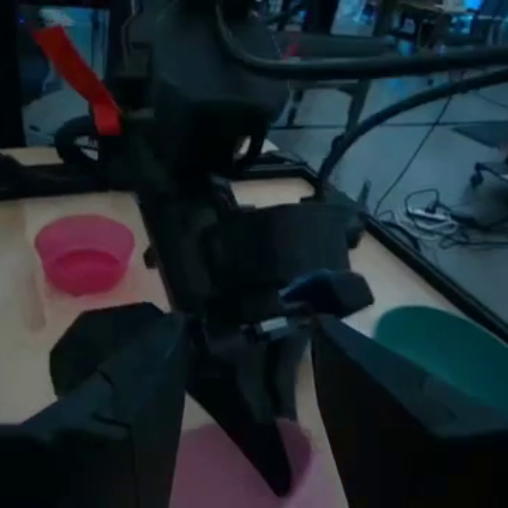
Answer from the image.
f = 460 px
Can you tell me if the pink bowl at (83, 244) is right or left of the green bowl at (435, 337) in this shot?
left
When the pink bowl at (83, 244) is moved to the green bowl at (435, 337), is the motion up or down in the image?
down
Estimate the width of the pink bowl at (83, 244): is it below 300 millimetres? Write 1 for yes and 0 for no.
1
